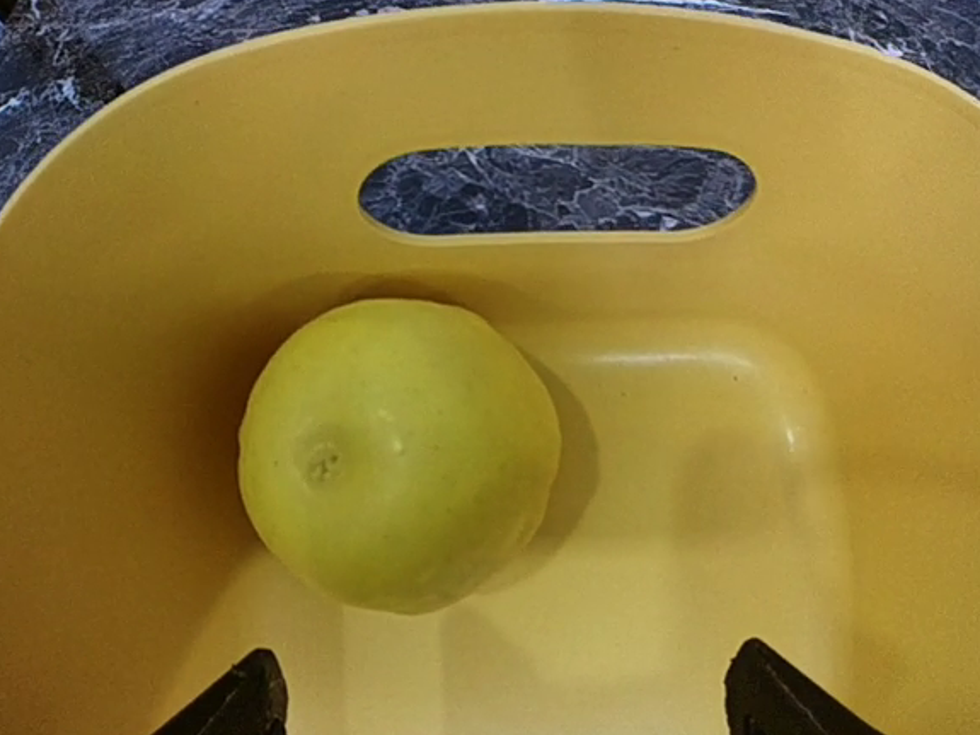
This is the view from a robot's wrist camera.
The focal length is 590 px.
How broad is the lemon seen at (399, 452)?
About 6.7 cm, judging by the image.
